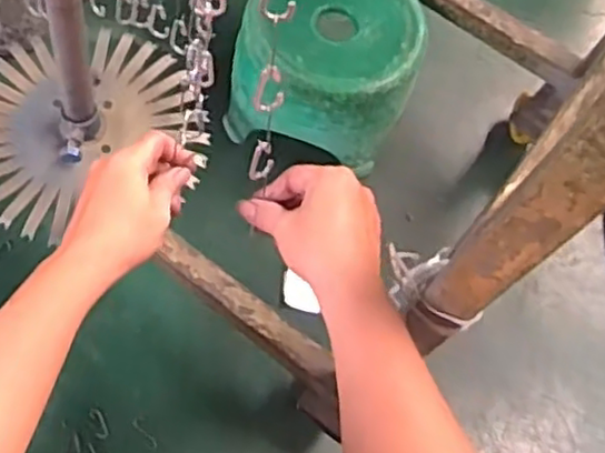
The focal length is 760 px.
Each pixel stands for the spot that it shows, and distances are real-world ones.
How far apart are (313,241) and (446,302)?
88mm

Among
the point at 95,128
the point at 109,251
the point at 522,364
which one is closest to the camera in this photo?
the point at 109,251

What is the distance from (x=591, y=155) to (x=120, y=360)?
2.086 ft

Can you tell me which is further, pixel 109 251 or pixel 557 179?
pixel 109 251

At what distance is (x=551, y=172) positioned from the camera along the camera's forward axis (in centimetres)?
33.5

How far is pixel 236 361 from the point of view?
84.7 cm

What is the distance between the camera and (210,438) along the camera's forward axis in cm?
81.7

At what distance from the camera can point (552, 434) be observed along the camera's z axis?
36.00 inches

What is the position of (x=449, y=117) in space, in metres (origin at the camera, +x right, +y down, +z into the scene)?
(0.205, -0.155, 1.134)

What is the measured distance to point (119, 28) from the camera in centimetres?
65.4

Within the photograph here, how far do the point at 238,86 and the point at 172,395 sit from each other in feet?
1.288

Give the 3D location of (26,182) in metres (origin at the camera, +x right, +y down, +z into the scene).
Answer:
(-0.228, -0.037, 0.606)

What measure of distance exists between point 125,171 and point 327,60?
44.5cm

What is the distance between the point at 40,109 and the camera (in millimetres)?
616

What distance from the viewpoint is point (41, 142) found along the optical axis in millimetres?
610

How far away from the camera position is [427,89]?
1174 mm

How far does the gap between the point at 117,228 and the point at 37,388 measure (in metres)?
0.113

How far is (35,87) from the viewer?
62.8cm

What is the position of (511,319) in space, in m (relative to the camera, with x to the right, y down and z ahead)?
(0.242, 0.110, 0.945)

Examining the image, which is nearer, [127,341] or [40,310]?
[40,310]

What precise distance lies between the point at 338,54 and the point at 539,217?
0.575 m

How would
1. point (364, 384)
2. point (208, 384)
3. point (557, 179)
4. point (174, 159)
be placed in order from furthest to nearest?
point (208, 384)
point (174, 159)
point (364, 384)
point (557, 179)

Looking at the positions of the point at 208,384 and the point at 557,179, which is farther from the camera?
the point at 208,384
